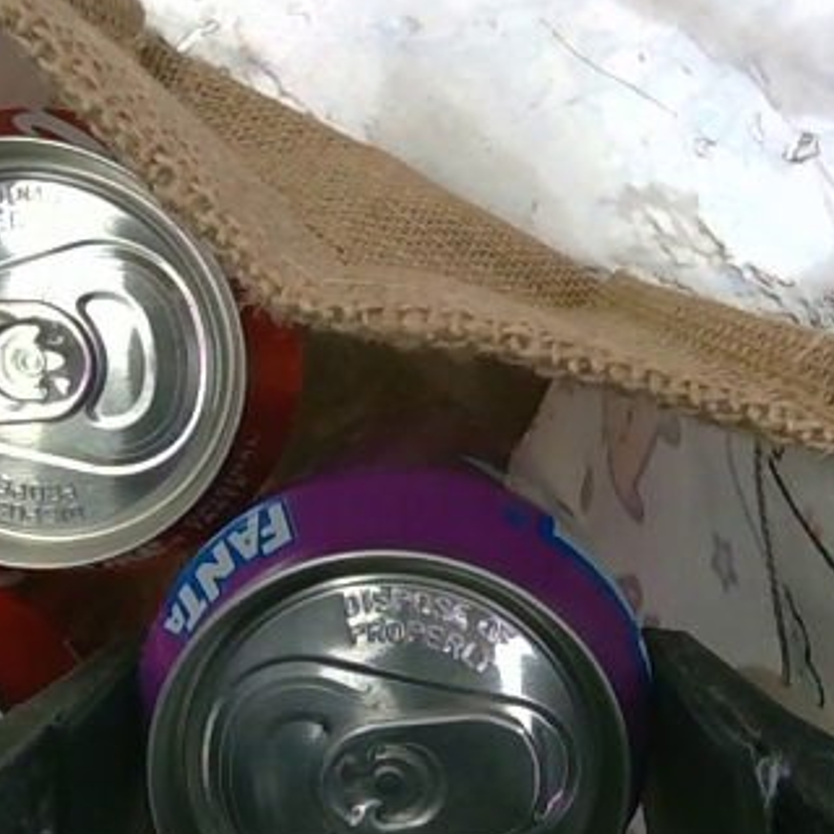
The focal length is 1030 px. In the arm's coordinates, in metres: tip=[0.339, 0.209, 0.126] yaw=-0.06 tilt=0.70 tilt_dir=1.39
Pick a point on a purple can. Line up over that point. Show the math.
Purple can: pixel (387, 804)
Going straight down, the gripper lands at: (406, 646)
Error right in the picture ~ -0.005 m
Error up in the picture ~ -0.006 m
Picture right, in the arm's axes = (cos(yaw), sin(yaw)) = (cos(-0.06), sin(-0.06)) = (0.998, -0.060)
Picture up, in the arm's axes = (-sin(yaw), cos(yaw)) = (0.060, 0.998)
Move = error right * picture right + error up * picture up = -0.005 * (0.998, -0.060) + (-0.006) * (0.060, 0.998) = (-0.005, -0.006) m
Goal = tip + move = (0.339, 0.209) + (-0.005, -0.006) = (0.334, 0.203) m
Length of the move = sqrt((-0.005)**2 + (-0.006)**2) = 0.008 m
Lined up before moving (within 0.02 m)? 0.008 < 0.02, so yes
